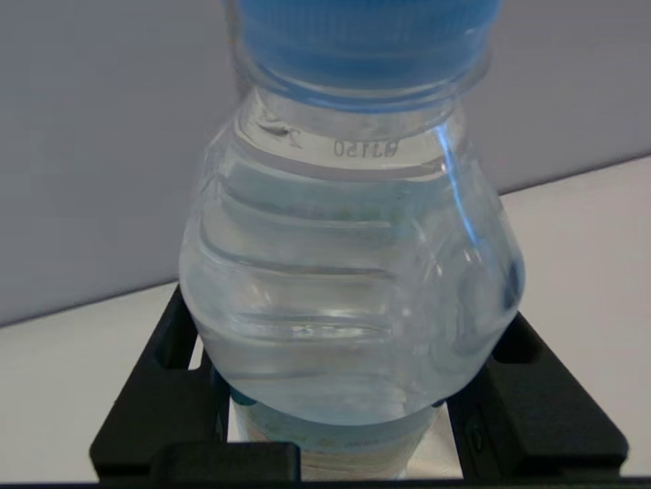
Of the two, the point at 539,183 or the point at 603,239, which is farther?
the point at 539,183

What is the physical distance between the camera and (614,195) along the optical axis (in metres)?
0.425

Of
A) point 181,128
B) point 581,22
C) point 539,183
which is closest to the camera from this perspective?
point 181,128

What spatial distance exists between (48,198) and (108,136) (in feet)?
0.187

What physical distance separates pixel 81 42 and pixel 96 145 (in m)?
0.058

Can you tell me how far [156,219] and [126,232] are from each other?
0.023m

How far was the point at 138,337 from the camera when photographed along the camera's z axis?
30.5 cm

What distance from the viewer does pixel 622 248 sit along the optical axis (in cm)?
37.3

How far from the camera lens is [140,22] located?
0.718 feet

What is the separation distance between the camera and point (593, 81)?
37.4 cm

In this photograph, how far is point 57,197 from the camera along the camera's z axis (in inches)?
10.33

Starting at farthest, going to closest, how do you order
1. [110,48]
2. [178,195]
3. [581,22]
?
[581,22] > [178,195] > [110,48]

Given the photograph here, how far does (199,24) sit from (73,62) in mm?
68

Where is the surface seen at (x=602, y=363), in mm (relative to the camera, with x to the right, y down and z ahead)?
(179, 77, 293)

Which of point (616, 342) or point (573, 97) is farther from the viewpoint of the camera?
point (573, 97)

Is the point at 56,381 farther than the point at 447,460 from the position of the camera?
Yes

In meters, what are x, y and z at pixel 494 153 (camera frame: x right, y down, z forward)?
(0.145, -0.079, 0.389)

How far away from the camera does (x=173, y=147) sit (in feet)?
0.890

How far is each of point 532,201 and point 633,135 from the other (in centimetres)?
12.8

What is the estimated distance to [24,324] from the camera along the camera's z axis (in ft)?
1.022

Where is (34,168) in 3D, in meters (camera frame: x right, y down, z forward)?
(-0.171, -0.045, 0.245)

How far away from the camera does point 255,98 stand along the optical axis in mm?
289

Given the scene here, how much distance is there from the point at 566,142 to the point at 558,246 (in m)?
0.107
